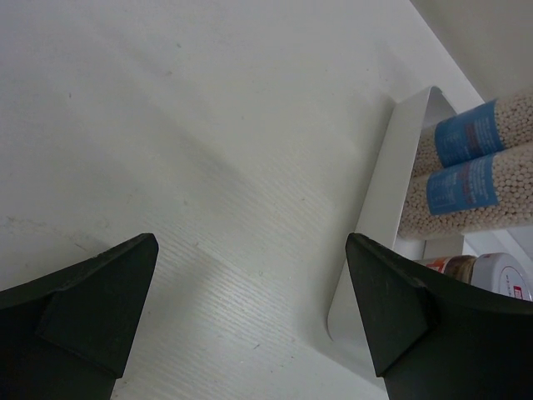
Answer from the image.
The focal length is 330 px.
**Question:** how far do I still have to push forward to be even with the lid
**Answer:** 0.8 cm

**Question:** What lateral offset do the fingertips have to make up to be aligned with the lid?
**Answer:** right by 14.8 cm

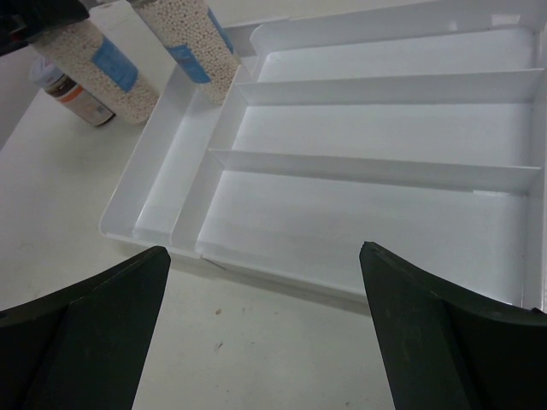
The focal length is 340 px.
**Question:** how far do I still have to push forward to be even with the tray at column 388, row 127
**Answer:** 16.3 cm

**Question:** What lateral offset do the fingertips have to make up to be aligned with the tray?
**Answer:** right by 10.6 cm

